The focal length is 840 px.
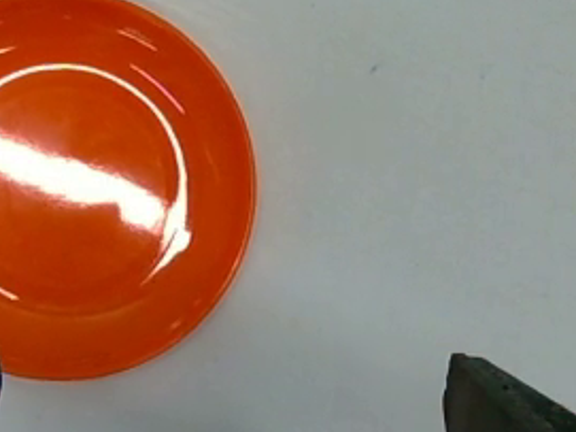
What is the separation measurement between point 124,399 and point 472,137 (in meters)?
0.19

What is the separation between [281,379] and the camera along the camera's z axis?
0.35 metres

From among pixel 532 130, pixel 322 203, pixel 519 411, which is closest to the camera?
pixel 519 411

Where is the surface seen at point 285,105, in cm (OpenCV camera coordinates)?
(-0.1, -4.6, 35.7)

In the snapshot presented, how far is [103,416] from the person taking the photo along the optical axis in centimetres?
33.6

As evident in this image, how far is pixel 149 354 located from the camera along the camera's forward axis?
0.33 meters

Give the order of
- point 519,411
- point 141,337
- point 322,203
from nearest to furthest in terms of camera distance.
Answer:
1. point 519,411
2. point 141,337
3. point 322,203

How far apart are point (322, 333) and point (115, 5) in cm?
15.8

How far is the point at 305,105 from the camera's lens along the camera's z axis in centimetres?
35.9

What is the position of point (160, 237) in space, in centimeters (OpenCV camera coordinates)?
(-5.2, 0.9, 33.8)

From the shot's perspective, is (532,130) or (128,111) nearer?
(128,111)

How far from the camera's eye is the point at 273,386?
0.35 m

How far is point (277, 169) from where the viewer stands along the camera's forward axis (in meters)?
0.36

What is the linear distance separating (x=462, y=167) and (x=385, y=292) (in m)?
0.07

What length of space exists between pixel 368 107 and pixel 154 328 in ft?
0.43

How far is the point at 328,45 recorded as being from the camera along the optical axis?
0.36 m

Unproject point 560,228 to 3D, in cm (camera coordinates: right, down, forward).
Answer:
(12.3, 0.6, 38.6)

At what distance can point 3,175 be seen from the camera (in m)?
0.33

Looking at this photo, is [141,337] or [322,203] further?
[322,203]

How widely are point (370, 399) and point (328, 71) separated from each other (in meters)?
0.14

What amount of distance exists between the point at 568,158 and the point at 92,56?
215 millimetres

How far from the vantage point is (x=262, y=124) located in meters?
0.35

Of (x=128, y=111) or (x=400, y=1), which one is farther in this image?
(x=400, y=1)
